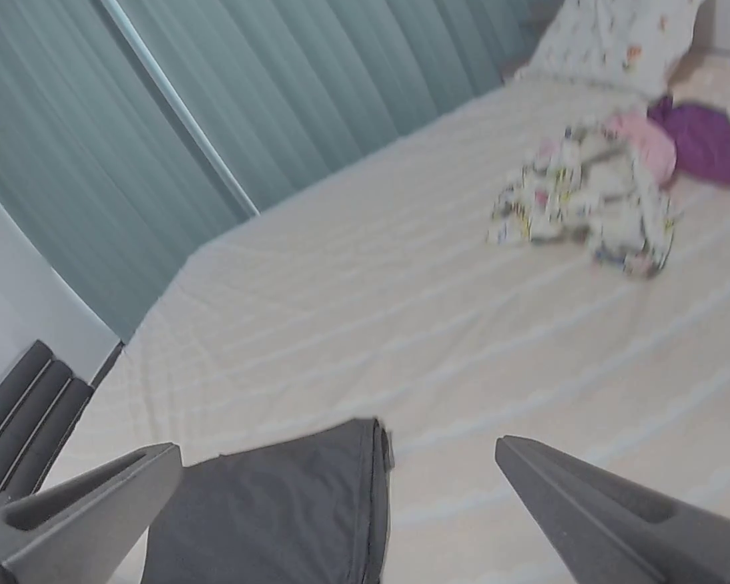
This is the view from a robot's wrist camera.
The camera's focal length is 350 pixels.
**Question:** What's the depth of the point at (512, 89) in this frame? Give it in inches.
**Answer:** 43.5 in.

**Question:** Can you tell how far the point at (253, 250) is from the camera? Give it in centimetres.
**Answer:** 109.5 cm.

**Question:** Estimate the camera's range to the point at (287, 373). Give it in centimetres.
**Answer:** 54.4 cm.

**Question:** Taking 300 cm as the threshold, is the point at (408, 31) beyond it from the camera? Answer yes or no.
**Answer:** No.

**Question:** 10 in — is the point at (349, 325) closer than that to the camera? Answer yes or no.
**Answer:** No.

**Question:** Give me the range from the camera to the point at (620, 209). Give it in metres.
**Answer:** 0.371 m.

